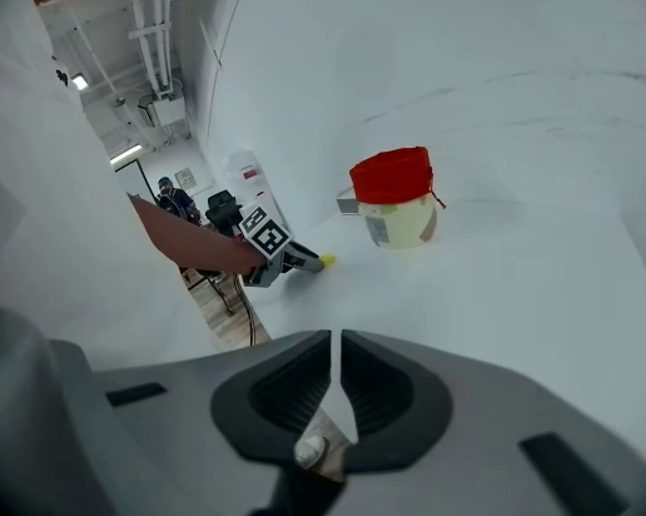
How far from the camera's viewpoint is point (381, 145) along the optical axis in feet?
1.89

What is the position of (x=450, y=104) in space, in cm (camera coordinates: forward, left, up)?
(33.3, -32.5, 39.0)

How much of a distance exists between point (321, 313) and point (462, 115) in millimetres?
580

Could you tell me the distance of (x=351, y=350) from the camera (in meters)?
0.10

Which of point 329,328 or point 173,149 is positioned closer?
point 329,328

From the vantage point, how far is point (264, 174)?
1545mm

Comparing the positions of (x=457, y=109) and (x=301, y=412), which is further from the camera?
(x=457, y=109)

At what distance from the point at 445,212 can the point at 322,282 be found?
1.241 ft

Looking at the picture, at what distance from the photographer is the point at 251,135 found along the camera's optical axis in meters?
1.32

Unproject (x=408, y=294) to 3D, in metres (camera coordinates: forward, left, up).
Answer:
(0.292, -0.140, -0.063)

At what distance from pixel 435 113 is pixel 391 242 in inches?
15.30

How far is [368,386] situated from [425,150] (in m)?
0.41

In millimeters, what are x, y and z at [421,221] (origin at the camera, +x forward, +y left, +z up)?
(356, -203, 74)

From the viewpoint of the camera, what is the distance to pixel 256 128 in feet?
3.92

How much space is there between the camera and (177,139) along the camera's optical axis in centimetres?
364.4

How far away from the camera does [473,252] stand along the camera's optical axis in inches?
11.61

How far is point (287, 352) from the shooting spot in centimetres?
8.5

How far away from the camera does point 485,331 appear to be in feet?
0.61

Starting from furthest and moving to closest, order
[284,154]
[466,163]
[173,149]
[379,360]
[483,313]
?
1. [173,149]
2. [284,154]
3. [466,163]
4. [483,313]
5. [379,360]

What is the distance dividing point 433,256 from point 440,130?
14.53 inches

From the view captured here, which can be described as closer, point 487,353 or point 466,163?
point 487,353

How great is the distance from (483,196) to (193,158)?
18.985 feet

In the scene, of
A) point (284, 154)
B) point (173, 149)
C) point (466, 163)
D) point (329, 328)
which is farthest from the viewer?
point (173, 149)
